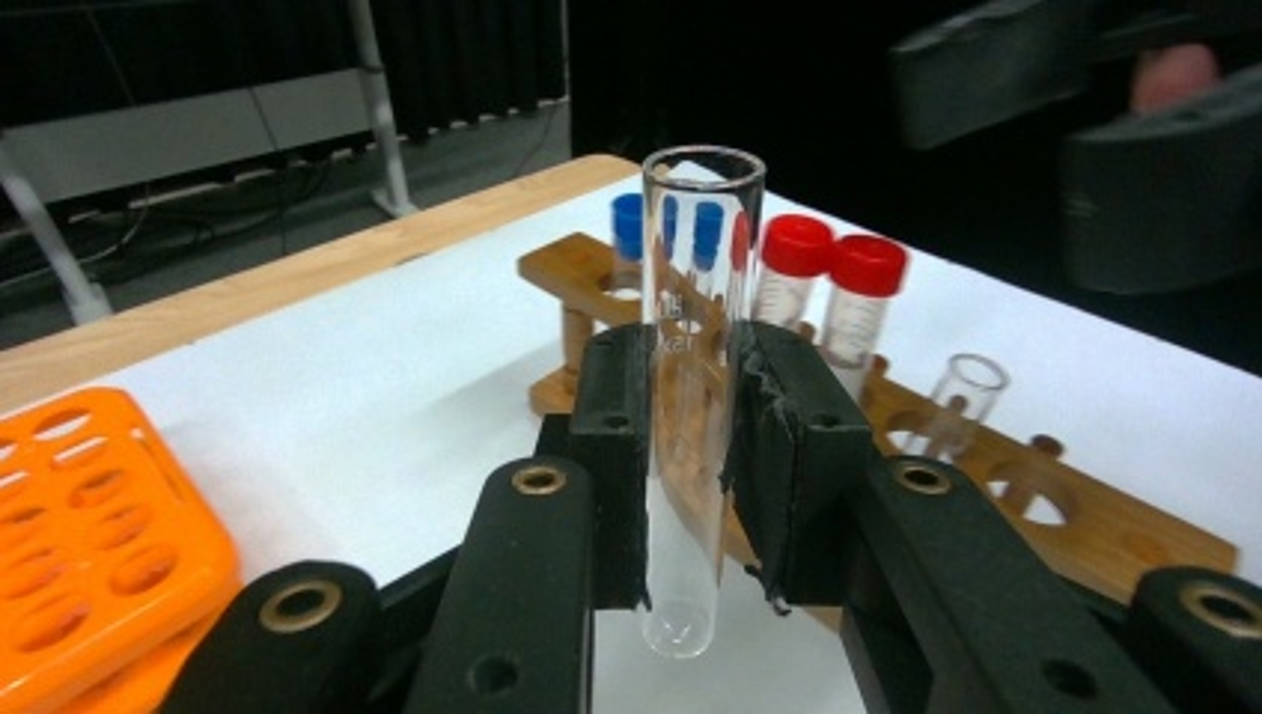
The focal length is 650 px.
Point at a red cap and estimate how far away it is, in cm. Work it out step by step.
Position in the image: (870, 260)
Edges: (833, 257), (903, 271)
Size in pixels = sqrt((903 - 833)**2 + (271 - 257)**2) = 71 px
Physical size ~ 1.9 cm
Depth = focal length * physical size / size in pixels = 650 * 1.9 / 71 = 17.4 cm
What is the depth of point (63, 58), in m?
1.431
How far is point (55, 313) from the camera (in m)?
1.420
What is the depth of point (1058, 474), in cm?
18.0
